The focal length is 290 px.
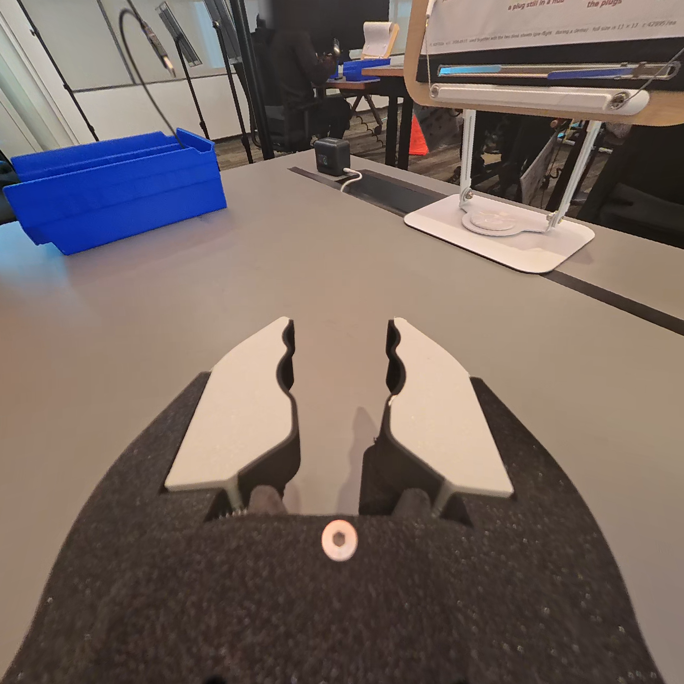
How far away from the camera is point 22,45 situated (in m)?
2.915

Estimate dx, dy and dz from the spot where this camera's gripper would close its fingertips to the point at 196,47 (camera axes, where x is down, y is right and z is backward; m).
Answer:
(-3.887, -1.924, -3.649)

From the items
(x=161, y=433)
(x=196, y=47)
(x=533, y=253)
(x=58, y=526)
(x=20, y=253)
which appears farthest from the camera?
(x=196, y=47)

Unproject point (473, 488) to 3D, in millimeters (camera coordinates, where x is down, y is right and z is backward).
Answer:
(31, 28, -61)

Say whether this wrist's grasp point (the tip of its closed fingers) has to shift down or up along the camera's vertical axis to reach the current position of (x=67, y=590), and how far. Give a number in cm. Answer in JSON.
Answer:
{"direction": "down", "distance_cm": 4.9}

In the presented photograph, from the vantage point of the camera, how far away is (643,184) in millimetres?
816

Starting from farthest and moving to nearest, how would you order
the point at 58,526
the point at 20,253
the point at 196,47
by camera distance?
the point at 196,47 → the point at 20,253 → the point at 58,526

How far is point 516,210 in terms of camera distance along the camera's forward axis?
451 millimetres

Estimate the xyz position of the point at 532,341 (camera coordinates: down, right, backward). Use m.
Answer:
(0.000, 0.178, -0.268)

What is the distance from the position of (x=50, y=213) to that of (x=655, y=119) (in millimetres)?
688

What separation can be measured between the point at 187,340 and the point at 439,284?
0.937 ft

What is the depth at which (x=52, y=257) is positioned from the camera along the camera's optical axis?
1.445 feet

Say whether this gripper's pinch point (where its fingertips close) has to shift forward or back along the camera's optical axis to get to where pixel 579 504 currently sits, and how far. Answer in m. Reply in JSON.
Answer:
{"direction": "back", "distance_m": 0.085}

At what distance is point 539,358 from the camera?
25.4 centimetres

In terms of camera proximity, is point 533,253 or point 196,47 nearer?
point 533,253

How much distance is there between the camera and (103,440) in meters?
0.223

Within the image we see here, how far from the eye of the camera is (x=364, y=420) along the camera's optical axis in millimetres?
222

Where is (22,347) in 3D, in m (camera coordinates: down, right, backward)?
(0.006, -0.337, -0.303)

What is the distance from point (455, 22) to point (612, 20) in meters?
0.153

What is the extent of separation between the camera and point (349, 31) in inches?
138.59

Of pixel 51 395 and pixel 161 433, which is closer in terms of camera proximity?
pixel 161 433

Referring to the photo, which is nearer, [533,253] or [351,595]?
[351,595]

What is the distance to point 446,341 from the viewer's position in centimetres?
27.5

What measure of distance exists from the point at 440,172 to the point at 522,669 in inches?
137.56

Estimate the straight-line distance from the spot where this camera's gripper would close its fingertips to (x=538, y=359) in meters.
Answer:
0.206

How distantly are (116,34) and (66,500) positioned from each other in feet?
17.960

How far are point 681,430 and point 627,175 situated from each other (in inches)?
40.25
